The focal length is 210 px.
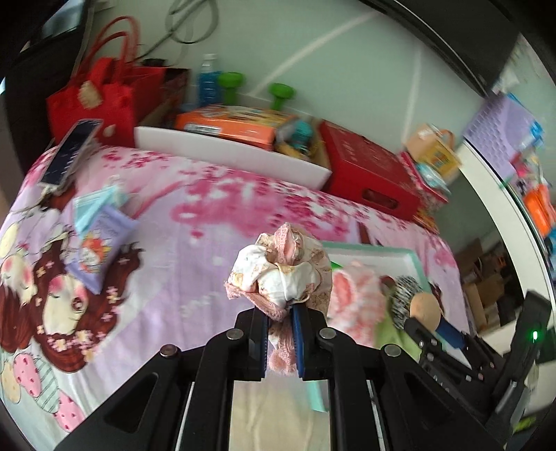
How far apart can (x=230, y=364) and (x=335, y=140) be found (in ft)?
1.909

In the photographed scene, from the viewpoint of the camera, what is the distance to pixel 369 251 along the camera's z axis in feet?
1.190

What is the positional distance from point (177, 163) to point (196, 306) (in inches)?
10.16

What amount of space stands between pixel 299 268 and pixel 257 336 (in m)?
0.039

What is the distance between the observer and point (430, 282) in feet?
1.316

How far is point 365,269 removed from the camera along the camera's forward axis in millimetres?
278

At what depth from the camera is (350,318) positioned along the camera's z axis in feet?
0.727

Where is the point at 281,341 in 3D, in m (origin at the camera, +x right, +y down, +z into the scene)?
(0.003, 0.056, 0.107)

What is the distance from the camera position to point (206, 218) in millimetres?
300

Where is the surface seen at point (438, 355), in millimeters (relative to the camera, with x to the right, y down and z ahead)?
(137, 100, 123)

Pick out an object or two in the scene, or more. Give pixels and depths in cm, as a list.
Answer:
- bunched pink cloth (278, 274): 9.7 cm

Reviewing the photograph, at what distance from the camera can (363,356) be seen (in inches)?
2.62

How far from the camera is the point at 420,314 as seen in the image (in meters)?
0.180

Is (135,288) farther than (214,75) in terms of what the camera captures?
No

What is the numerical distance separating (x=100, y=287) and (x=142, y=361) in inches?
4.02

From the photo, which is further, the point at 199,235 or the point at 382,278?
the point at 382,278

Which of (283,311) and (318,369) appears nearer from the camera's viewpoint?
(318,369)

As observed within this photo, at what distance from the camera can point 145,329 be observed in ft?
0.624
